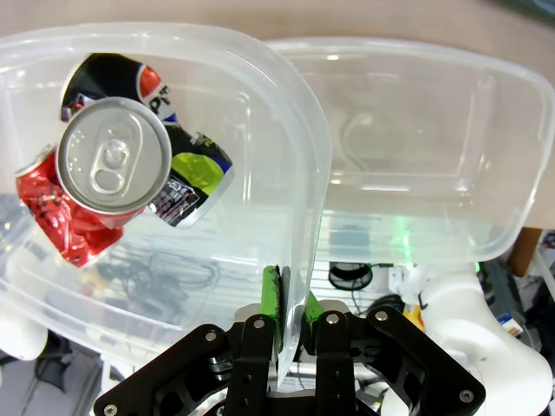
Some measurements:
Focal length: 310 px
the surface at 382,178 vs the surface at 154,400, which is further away surface at 382,178
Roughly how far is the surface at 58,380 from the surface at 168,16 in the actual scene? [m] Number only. 3.280
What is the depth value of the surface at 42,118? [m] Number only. 0.333
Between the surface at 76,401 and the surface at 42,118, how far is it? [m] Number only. 2.896
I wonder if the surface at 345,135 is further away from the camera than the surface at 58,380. no
